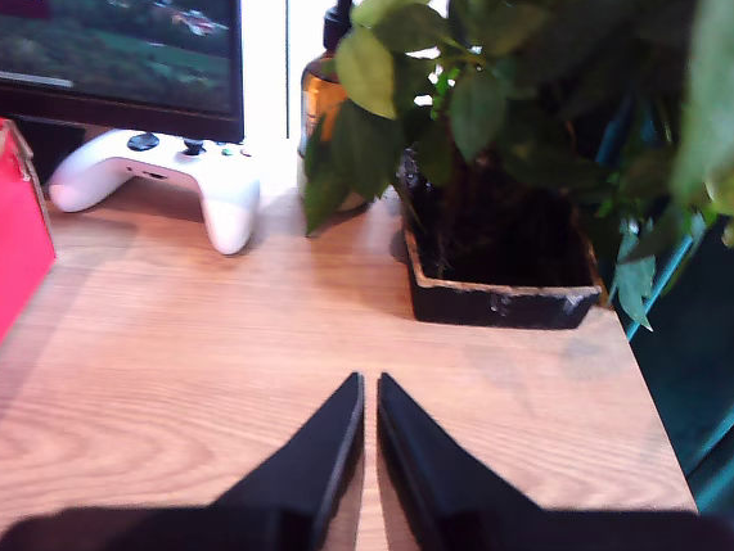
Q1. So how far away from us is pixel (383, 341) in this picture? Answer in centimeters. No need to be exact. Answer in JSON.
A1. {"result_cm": 38}

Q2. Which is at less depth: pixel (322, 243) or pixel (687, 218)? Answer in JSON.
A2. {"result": "pixel (687, 218)"}

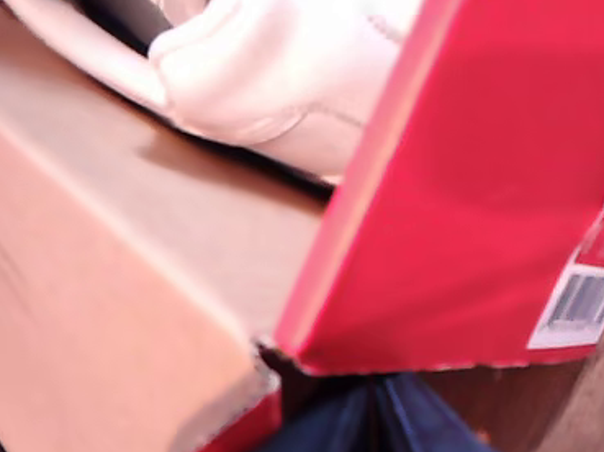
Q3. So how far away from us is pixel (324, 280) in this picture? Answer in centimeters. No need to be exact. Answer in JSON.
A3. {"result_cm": 10}

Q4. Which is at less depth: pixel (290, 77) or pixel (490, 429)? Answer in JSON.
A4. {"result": "pixel (290, 77)"}

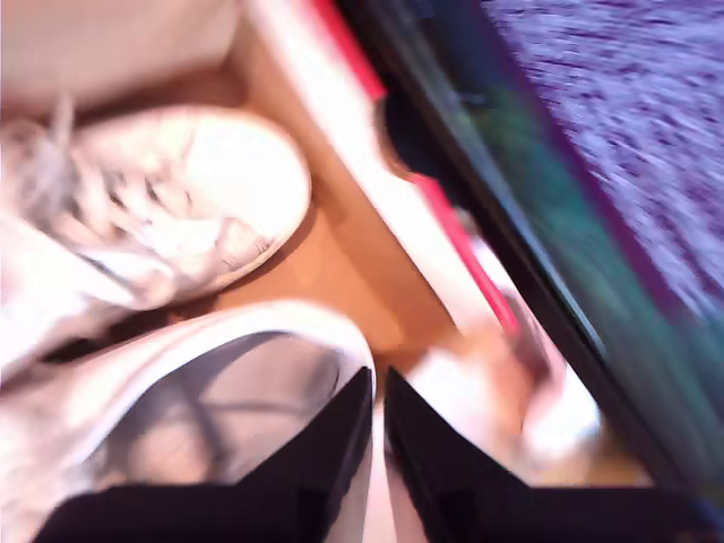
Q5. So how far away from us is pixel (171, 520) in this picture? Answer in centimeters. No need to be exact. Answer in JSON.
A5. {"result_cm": 5}

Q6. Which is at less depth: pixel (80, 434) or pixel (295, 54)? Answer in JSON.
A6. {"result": "pixel (80, 434)"}

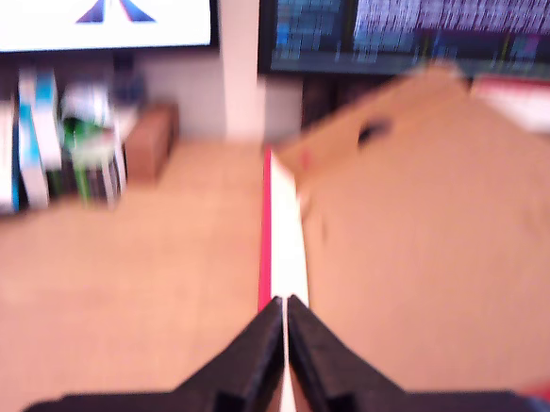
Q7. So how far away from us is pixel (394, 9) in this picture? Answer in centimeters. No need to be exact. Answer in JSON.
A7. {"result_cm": 43}

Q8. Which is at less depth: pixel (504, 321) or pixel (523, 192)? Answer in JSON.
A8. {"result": "pixel (504, 321)"}

